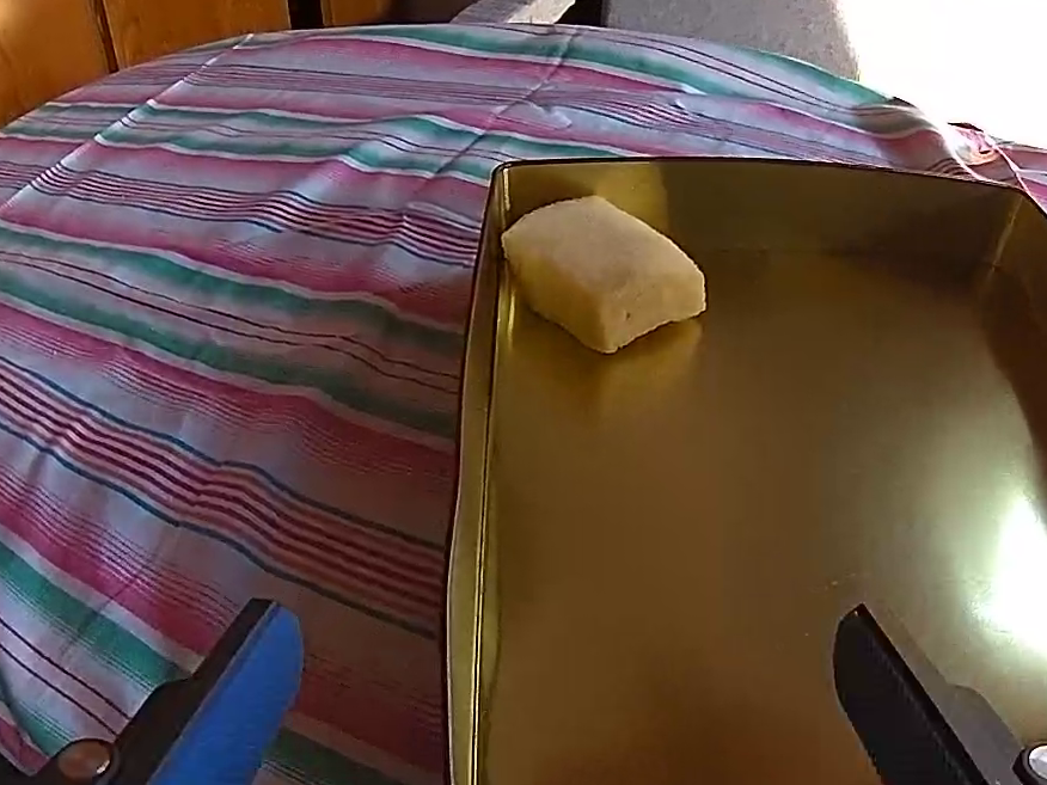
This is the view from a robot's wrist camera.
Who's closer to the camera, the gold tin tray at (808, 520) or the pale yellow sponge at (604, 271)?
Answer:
The gold tin tray.
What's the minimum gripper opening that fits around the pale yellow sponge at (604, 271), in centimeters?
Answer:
7.8 centimeters.
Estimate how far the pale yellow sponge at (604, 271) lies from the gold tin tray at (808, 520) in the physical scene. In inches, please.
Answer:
4.9 inches.
